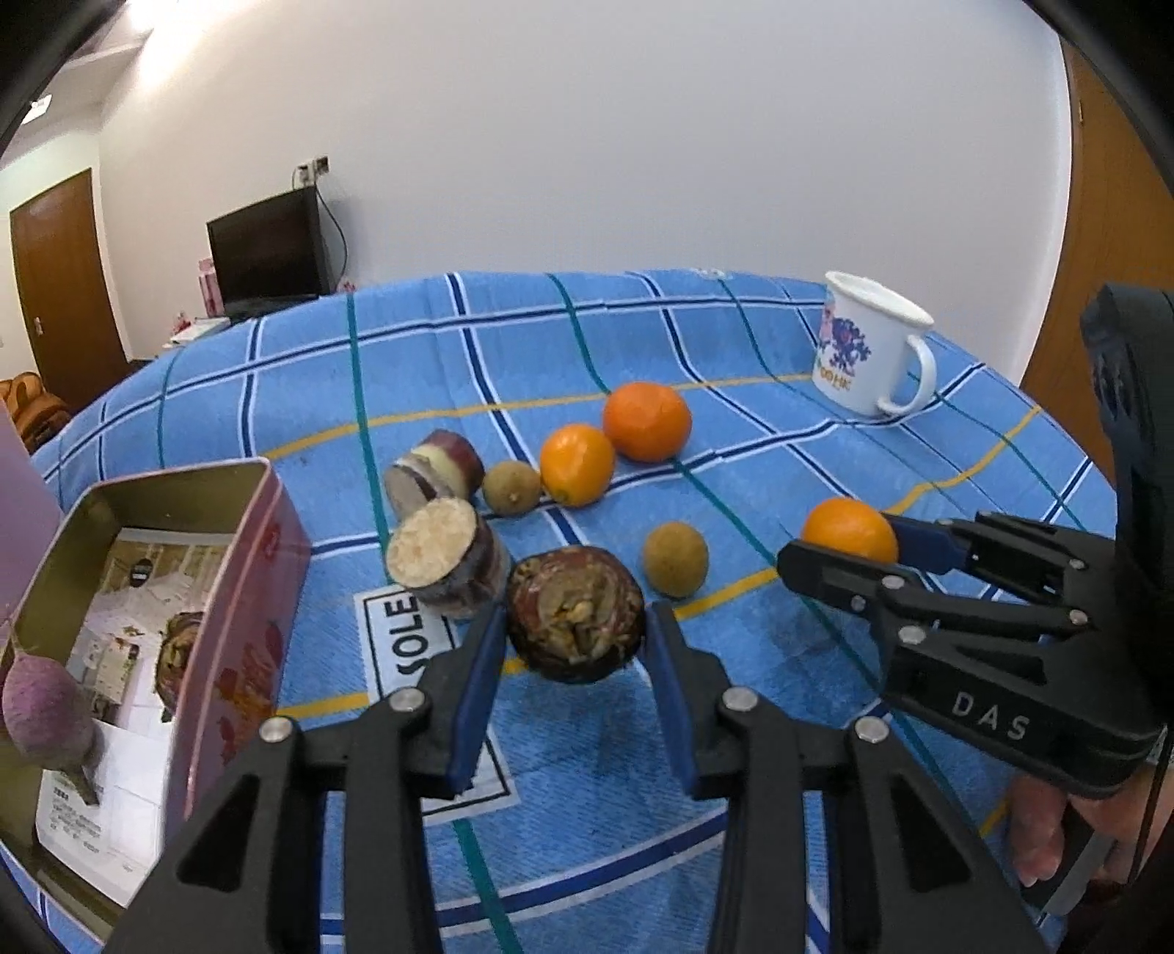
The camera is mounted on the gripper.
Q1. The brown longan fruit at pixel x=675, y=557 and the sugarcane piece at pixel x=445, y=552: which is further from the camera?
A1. the brown longan fruit

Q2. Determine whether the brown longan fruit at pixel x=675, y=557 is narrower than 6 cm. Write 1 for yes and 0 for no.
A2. 1

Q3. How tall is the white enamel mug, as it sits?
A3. 8.9 cm

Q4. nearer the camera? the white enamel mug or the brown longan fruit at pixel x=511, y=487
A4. the brown longan fruit

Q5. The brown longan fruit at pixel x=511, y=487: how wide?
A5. 2.6 cm

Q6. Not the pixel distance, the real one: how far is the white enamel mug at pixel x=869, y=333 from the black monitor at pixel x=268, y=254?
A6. 191.0 cm

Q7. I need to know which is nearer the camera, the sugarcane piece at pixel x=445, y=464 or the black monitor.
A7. the sugarcane piece

